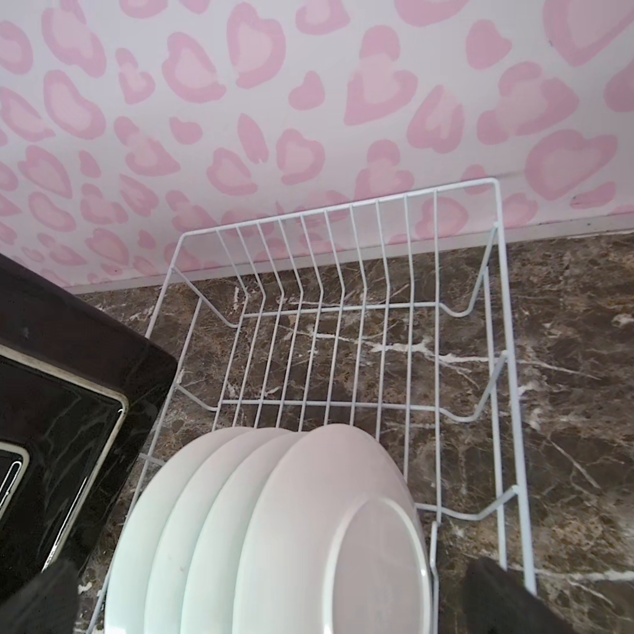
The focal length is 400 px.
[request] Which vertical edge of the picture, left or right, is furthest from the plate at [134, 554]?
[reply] right
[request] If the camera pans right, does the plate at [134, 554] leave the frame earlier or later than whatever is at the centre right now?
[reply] earlier
